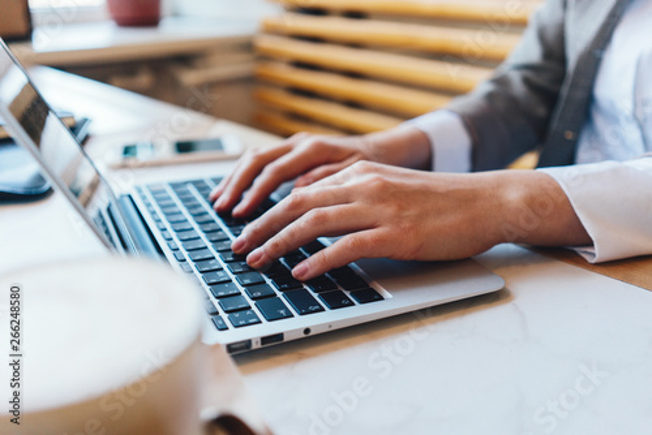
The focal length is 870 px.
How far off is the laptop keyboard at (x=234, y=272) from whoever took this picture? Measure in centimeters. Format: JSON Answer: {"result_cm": 68}
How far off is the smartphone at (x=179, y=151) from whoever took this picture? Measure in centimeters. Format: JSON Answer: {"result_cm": 99}
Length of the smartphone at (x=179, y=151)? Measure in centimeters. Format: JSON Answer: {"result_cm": 15}
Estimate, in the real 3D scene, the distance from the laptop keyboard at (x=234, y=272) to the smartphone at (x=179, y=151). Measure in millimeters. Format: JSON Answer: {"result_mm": 348}
